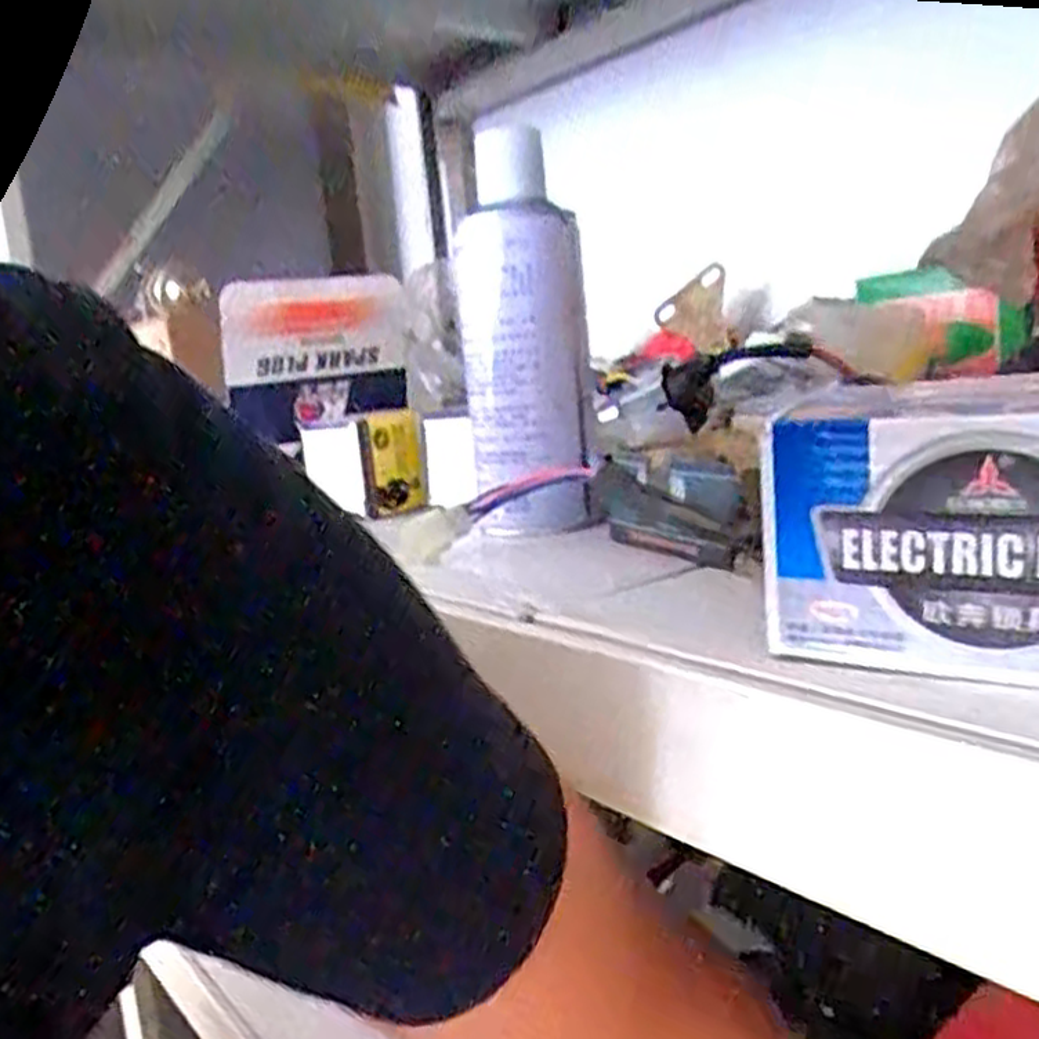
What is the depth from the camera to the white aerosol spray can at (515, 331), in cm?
47.6
